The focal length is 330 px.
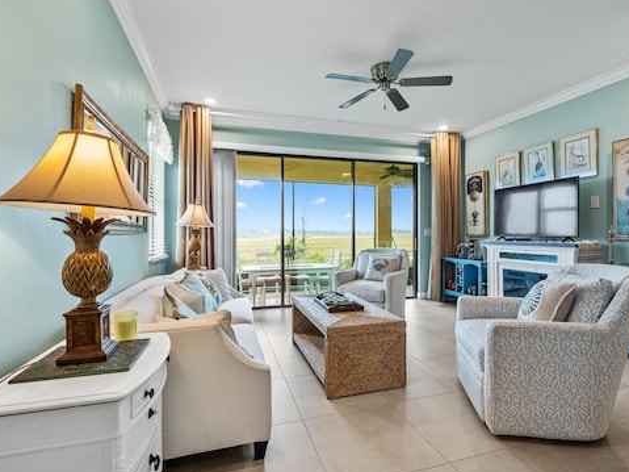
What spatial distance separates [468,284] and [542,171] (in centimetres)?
187

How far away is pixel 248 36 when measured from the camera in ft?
9.08

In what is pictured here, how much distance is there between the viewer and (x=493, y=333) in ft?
5.63

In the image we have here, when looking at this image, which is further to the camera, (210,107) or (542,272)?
(210,107)

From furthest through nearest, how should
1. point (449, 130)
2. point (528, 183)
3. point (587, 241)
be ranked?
point (449, 130) → point (528, 183) → point (587, 241)

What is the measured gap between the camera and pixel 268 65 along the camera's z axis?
3225 mm

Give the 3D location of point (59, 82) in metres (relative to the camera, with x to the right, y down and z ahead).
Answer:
(-1.16, -0.70, 1.55)

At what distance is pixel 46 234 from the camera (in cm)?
144

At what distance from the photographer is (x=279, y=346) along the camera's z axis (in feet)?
10.8

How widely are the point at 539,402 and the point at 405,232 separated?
163 inches

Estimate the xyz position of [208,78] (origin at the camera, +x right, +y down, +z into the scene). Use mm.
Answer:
(-1121, -1681, 3535)

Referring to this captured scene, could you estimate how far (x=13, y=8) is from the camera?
122 centimetres

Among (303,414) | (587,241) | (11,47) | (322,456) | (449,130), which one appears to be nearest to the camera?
(11,47)

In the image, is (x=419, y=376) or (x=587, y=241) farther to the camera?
(x=587, y=241)

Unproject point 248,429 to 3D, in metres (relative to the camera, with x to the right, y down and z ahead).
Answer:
(-0.32, 0.95, 1.63)

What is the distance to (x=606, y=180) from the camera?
3.41m

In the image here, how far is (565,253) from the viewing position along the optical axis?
11.1 ft

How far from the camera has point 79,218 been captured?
123cm

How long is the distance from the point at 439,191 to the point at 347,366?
3.94m

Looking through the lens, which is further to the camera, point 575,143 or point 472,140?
point 472,140

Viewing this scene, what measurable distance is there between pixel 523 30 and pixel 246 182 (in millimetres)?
3693

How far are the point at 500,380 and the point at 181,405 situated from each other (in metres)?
1.62

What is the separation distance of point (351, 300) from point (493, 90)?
3031mm
